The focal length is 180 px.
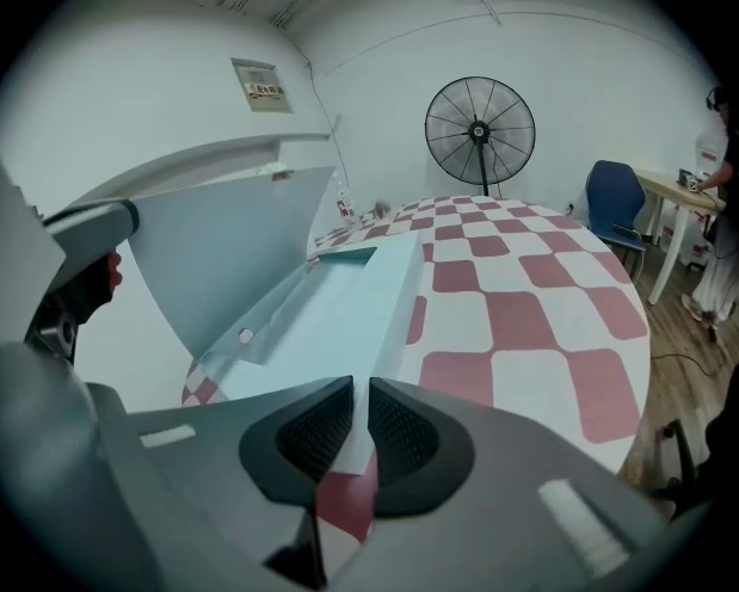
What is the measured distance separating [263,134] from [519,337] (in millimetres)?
1518

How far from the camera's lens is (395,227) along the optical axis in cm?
52.2

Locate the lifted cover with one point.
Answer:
[221,246]

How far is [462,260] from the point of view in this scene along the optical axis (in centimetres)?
27.8

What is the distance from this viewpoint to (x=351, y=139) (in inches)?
53.91

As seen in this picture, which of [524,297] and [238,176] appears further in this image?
[238,176]

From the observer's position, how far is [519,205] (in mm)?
380

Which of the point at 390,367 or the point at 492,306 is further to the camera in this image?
the point at 492,306

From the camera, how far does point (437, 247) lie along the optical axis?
1.116 ft

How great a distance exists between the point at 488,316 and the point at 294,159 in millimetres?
1599

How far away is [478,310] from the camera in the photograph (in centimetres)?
19.2

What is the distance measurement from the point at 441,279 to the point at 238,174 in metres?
1.351

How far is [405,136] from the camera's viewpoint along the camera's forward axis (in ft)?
4.066

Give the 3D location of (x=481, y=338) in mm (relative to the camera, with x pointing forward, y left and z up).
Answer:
(164, -113, -43)

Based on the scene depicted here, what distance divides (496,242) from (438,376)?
0.890 ft

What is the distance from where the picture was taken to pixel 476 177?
3.577 ft

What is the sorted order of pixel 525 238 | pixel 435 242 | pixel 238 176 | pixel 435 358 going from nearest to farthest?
pixel 435 358
pixel 525 238
pixel 435 242
pixel 238 176

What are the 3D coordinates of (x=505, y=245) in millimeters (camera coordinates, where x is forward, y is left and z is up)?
(269, -239, 87)
